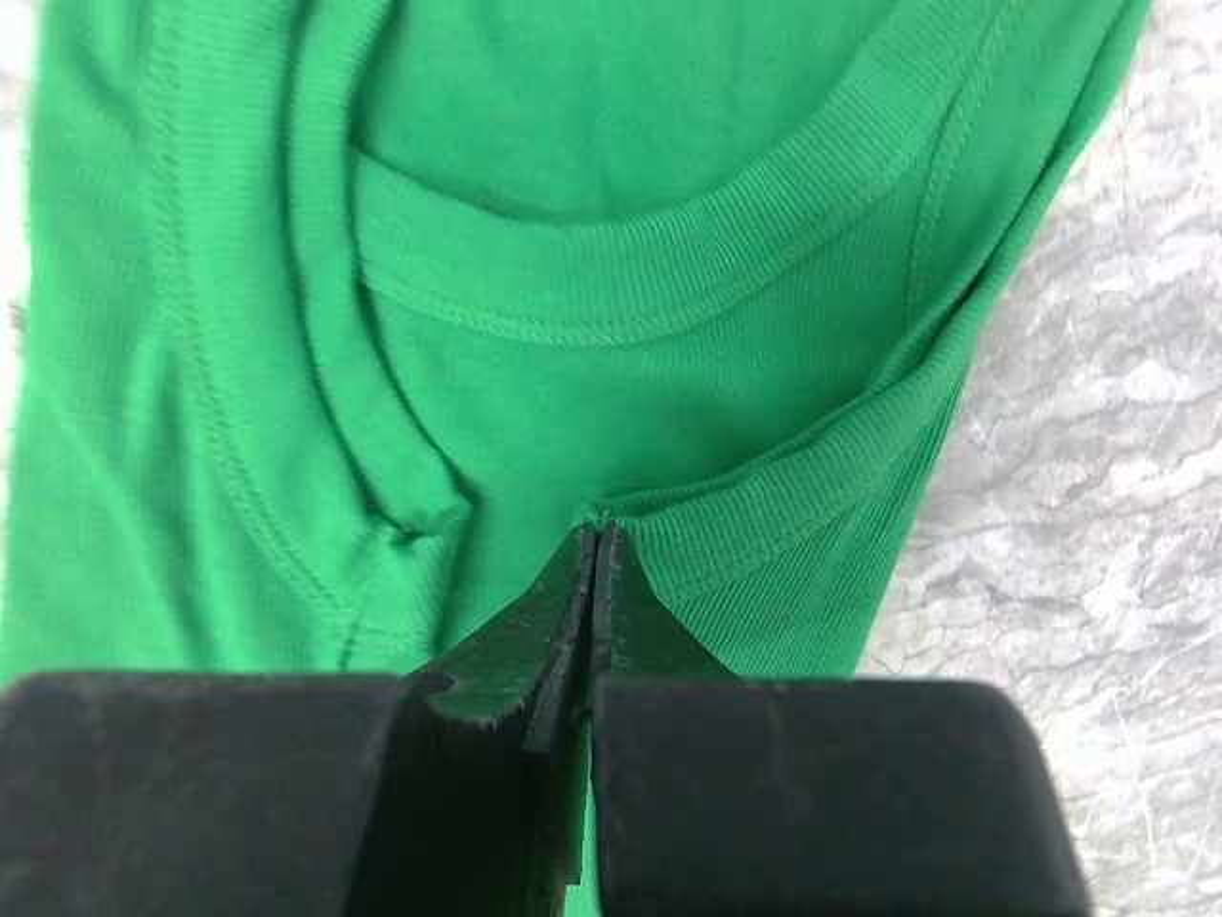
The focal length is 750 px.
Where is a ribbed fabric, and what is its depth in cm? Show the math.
Location: (375, 323)
Endpoints: (27, 341), (974, 341)
Span in pixels = 974 - 27 = 947 px
True span ~ 19.3 cm
Depth = focal length * true span / span in pixels = 750 * 19.3 / 947 = 15.3 cm
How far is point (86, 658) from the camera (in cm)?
16.0
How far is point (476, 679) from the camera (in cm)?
7.7
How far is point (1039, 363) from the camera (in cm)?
18.1
